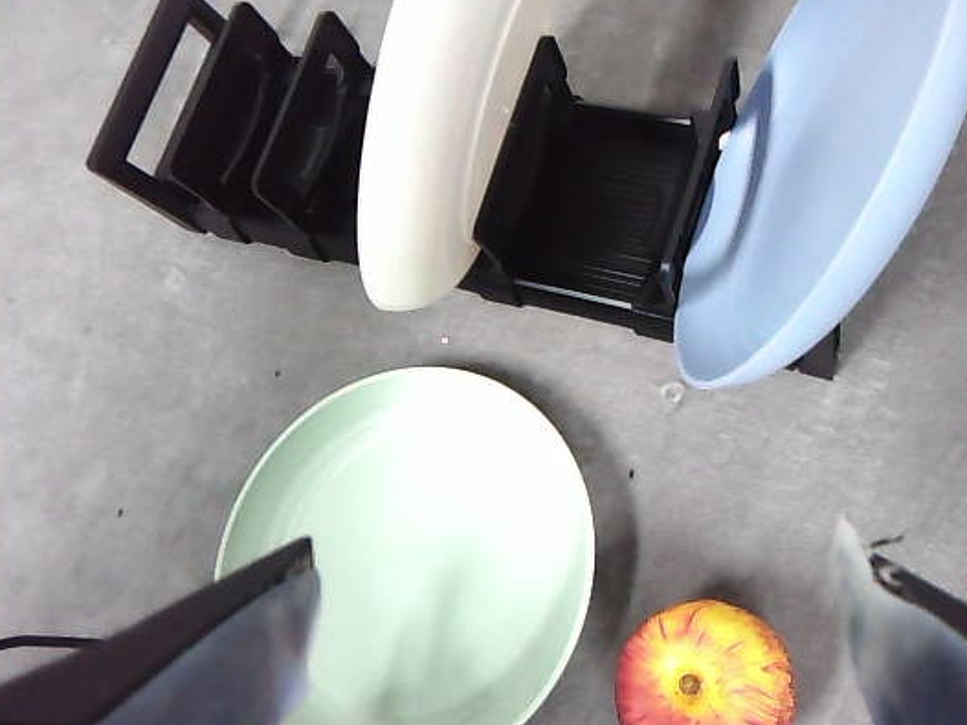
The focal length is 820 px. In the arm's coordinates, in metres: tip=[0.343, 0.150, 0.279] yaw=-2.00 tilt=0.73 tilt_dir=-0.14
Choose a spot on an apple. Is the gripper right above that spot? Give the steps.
Apple: pixel (705, 692)
Going straight down, the gripper lands at: (708, 631)
Error right in the image ≈ -0.002 m
Error up in the image ≈ -0.022 m
Image right, in the arm's axes = (cos(yaw), sin(yaw)) = (cos(-2.00), sin(-2.00)) = (-0.416, -0.909)
Image up, in the arm's axes = (-sin(yaw), cos(yaw)) = (0.909, -0.416)
Move = error right × image right + error up × image up = -0.002 × (-0.416, -0.909) + (-0.022) × (0.909, -0.416) = (-0.019, 0.011) m
Goal = tip + move = (0.343, 0.150) + (-0.019, 0.011) = (0.324, 0.161) m
Length of the move = √((-0.019)² + 0.011²) = 0.022 m
Lined up (within 0.02 m)? 0.022 ≥ 0.02, so no
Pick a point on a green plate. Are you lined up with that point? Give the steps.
Green plate: pixel (435, 494)
Going straight down, the gripper lands at: (708, 631)
Error right in the image ≈ -0.142 m
Error up in the image ≈ 0.072 m
Image right, in the arm's axes = (cos(yaw), sin(yaw)) = (cos(-2.00), sin(-2.00)) = (-0.416, -0.909)
Image up, in the arm's axes = (-sin(yaw), cos(yaw)) = (0.909, -0.416)
Move = error right × image right + error up × image up = -0.142 × (-0.416, -0.909) + 0.072 × (0.909, -0.416) = (0.125, 0.099) m
Goal = tip + move = (0.343, 0.150) + (0.125, 0.099) = (0.468, 0.249) m
Length of the move = √(0.125² + 0.099²) = 0.159 m
Lined up (within 0.02 m)? 0.159 ≥ 0.02, so no
